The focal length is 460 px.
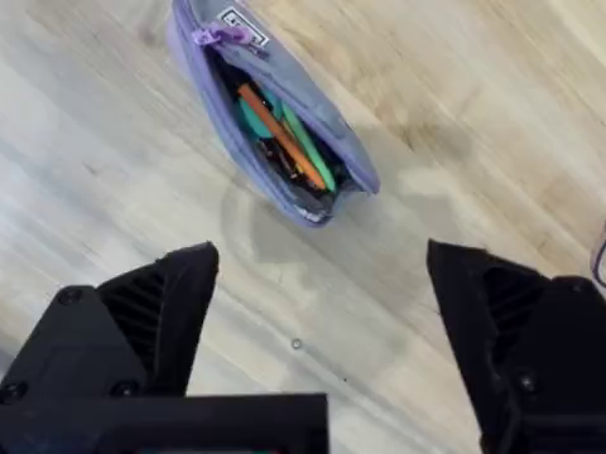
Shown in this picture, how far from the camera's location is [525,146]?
17.58 inches

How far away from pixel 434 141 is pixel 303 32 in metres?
0.160

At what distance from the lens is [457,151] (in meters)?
0.445

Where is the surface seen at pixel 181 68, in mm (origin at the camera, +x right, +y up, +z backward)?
(-109, 143, -418)

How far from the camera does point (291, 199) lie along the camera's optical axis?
1.217 feet

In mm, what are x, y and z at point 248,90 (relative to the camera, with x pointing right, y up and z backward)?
(-45, 114, -382)

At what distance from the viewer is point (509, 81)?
433mm

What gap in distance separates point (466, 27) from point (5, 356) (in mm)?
547

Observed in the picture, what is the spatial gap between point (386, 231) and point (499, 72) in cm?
18.5

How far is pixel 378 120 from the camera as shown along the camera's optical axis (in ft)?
1.427

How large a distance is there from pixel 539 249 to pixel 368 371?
22.0cm

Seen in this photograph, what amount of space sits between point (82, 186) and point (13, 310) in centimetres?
14.3

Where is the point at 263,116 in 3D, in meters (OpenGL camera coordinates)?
(-0.033, 0.093, -0.389)

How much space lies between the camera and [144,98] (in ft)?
1.386

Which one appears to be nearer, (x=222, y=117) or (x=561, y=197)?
(x=222, y=117)

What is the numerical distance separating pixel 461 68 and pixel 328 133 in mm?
163

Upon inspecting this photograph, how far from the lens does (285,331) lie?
18.74 inches

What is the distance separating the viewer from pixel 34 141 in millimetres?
426

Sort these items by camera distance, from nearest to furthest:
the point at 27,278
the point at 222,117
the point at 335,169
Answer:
1. the point at 222,117
2. the point at 335,169
3. the point at 27,278

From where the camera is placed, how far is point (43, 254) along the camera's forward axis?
44.8 centimetres

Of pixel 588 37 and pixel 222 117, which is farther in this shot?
pixel 588 37

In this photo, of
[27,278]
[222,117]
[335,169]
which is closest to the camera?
[222,117]

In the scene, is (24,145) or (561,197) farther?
(561,197)
